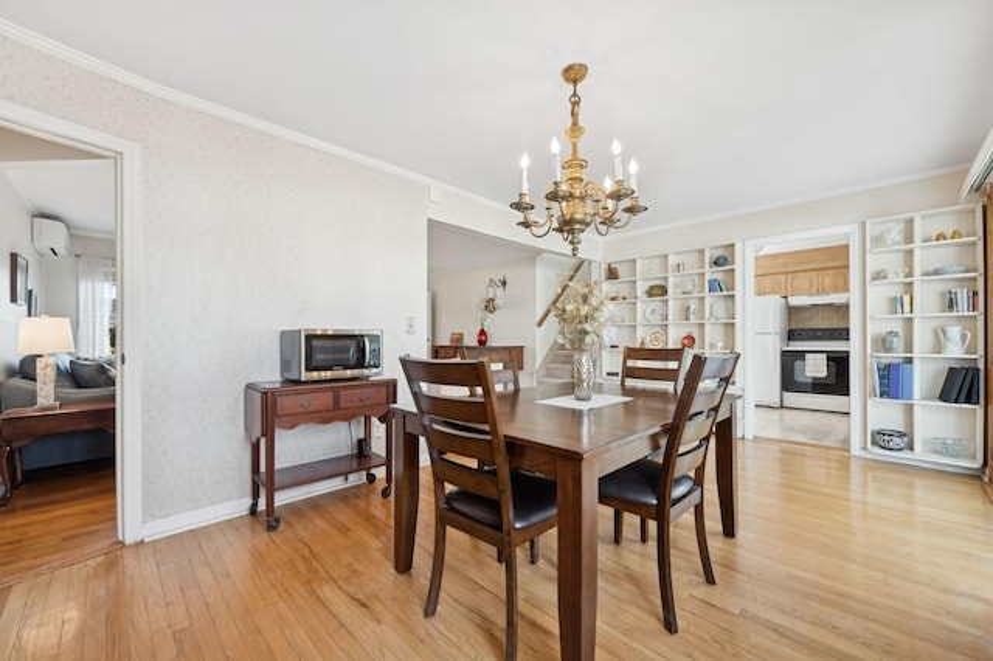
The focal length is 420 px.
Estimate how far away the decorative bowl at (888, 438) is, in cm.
352.4
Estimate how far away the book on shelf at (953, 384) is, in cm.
325.2
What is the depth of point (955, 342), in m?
3.314
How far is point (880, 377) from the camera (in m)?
3.607
